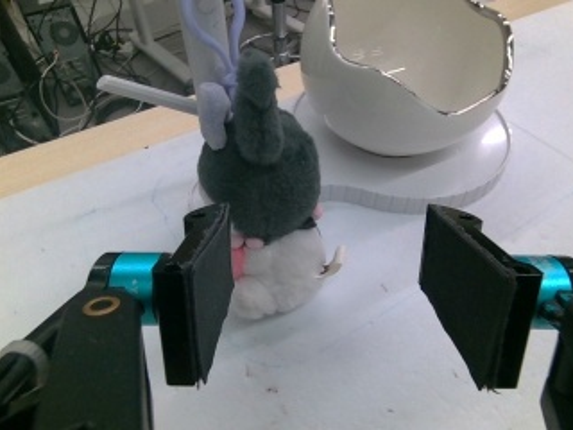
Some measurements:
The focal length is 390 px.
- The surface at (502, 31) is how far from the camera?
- Somewhere near 0.248 metres.
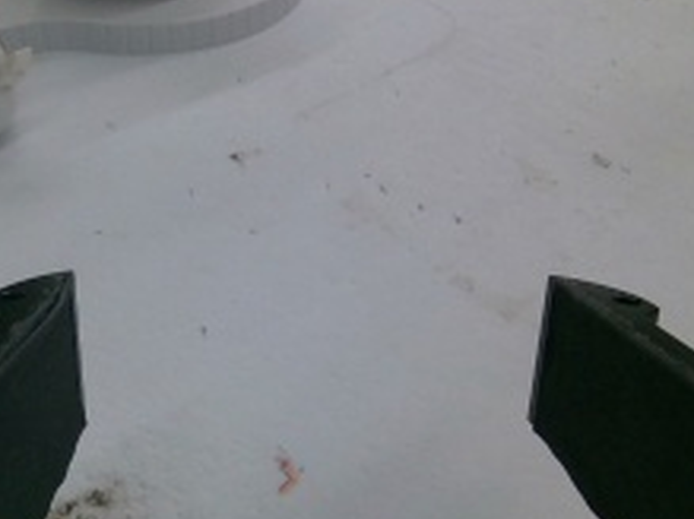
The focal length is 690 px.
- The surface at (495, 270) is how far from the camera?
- Somewhere near 0.244 metres.
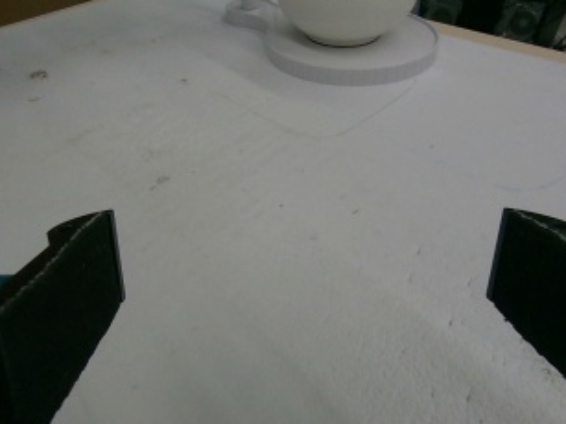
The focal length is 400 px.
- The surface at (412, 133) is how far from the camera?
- Somewhere near 0.292 metres.
